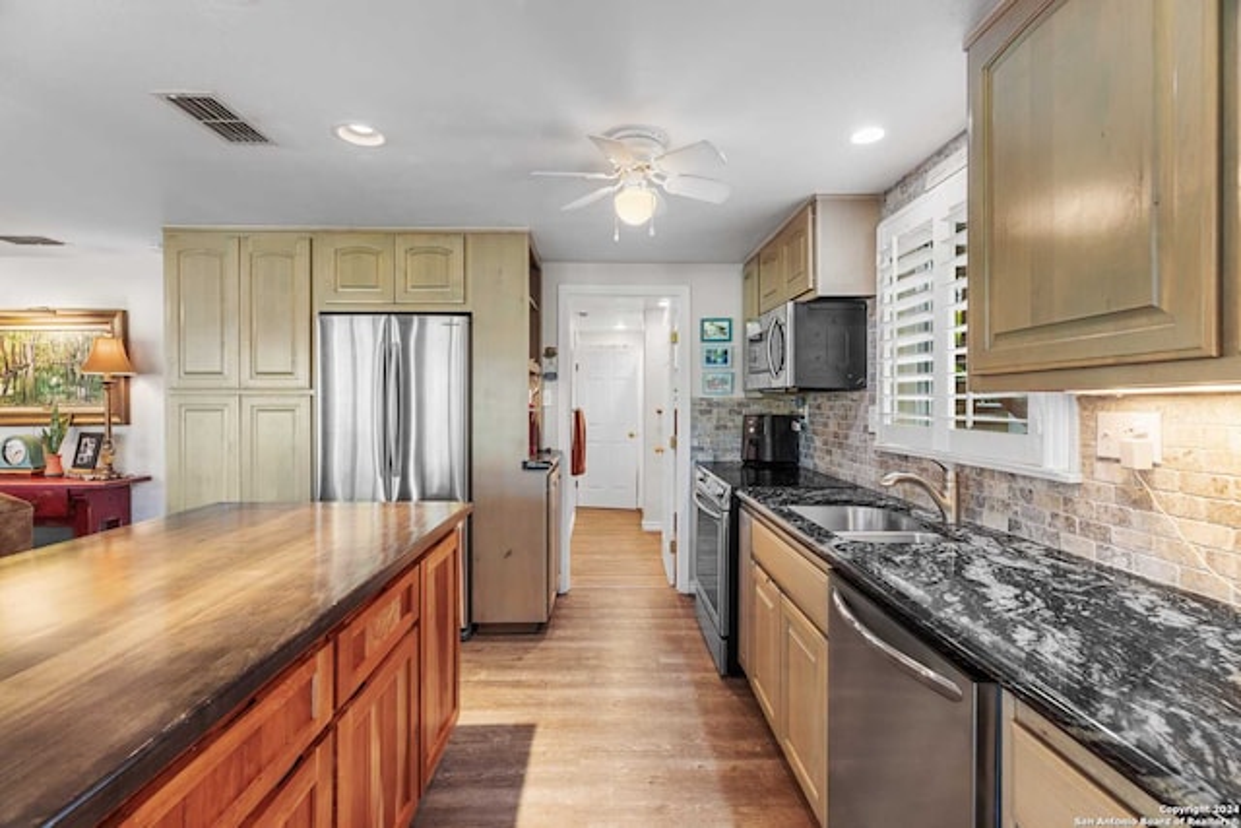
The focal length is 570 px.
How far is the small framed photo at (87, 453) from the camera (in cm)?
397.5
